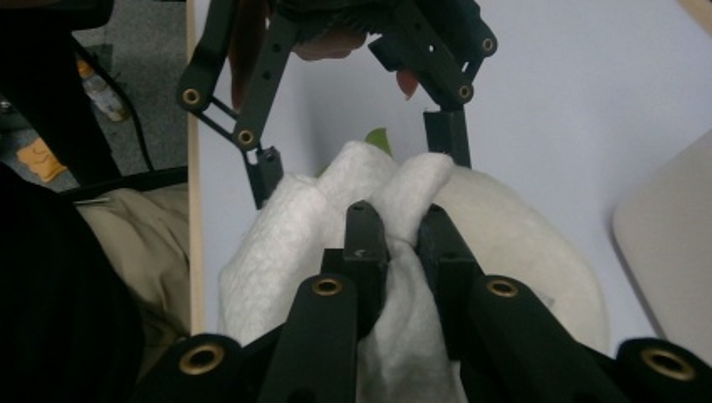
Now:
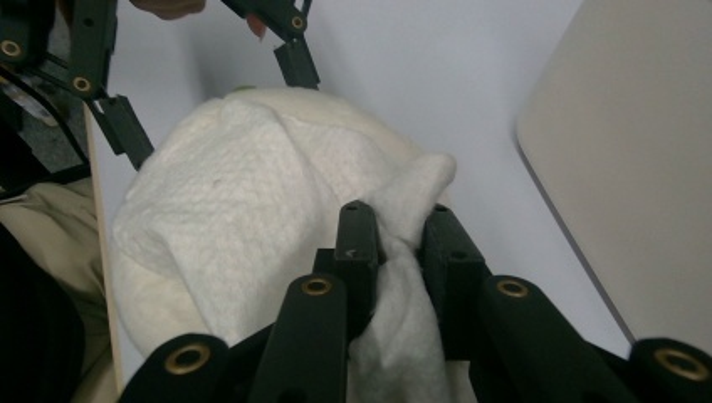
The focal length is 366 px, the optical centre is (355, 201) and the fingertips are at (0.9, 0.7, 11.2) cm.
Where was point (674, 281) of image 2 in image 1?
out of view
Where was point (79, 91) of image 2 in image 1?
[242, 144]
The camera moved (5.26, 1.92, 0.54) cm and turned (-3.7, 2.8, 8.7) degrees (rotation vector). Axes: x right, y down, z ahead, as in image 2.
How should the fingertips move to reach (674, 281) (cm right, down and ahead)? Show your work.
Match in image 1: out of view, so can't triangulate
Depth by eye ≈ 16.8 cm
Right of the camera ≈ 14.8 cm
Down from the camera ≈ 3.7 cm
Offset = (right, down, depth) − fingertips = (14.8, 3.7, 16.8) − (0.9, 0.7, 11.2) = (13.9, 3.0, 5.6) cm
Would closing now pinch that exact spot? no
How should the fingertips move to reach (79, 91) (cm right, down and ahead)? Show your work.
Match in image 1: (242, 144)
Lens distortion: small
Without the rotation = (242, 144) rotated by (3.7, -2.8, -8.7) degrees = (211, 138)
Disparity in x = 211 − 79 = 132 px
Pixels from centre = 211 − 355 = -144 px
Depth = (focal length × move right − pixels from centre × move ahead) ÷ disparity = (366 × 5.26 − (-144) × 0.54) ÷ 132 = (1925.16 − (-77.76)) ÷ 132 = 2002.92 ÷ 132 = 15.2 cm
Right of the camera = (x − centre x) × depth ÷ focal length = (79 − 355) × 15.2 ÷ 366 = -11.5 cm
Down from the camera = (y − centre y) × depth ÷ focal length = (91 − 201) × 15.2 ÷ 366 = -4.6 cm
Offset = (right, down, depth) − fingertips = (-11.5, -4.6, 15.2) − (0.9, 0.7, 11.2) = (-12.4, -5.3, 4.0) cm
Would closing now pinch that exact spot? no
